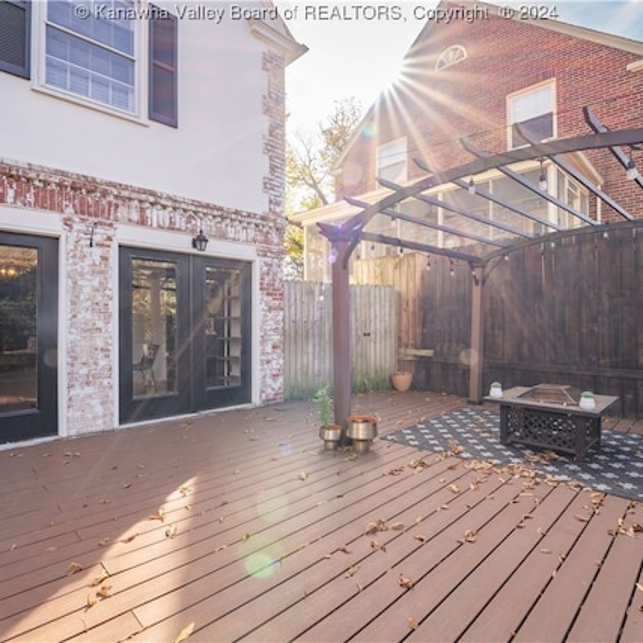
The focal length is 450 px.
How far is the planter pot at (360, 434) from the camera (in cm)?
438.3
